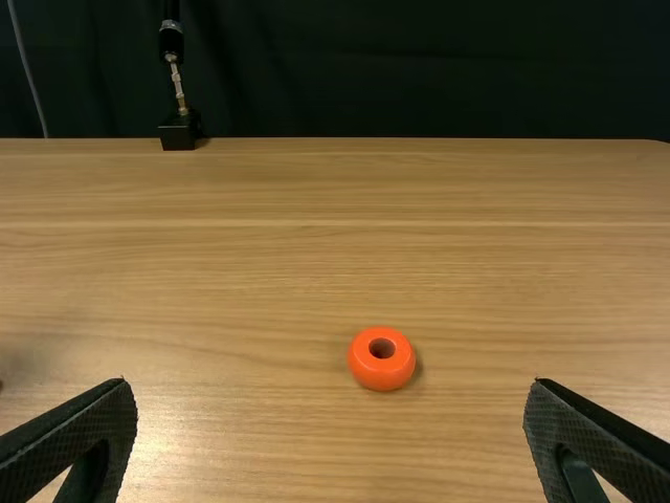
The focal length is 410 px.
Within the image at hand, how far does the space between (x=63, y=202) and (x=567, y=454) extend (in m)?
0.52

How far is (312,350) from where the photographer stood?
0.29 m

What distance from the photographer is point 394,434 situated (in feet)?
0.77

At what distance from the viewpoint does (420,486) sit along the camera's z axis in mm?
212

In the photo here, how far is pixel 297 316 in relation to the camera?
312mm

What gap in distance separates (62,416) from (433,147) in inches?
22.15

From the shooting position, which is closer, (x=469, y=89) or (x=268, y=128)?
(x=469, y=89)

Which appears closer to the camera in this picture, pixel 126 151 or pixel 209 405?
pixel 209 405

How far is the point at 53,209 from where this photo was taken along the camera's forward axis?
1.468 feet

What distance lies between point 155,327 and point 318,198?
8.91 inches

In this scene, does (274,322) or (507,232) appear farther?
(507,232)

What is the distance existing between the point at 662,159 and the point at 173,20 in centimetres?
67.8

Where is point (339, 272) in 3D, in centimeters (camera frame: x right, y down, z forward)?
(1.0, 1.7, 35.4)

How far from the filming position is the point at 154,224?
419mm

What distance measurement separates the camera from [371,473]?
0.22 metres

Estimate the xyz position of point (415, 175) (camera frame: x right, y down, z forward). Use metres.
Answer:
(0.107, -0.096, 0.500)

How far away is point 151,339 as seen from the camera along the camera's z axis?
296 mm
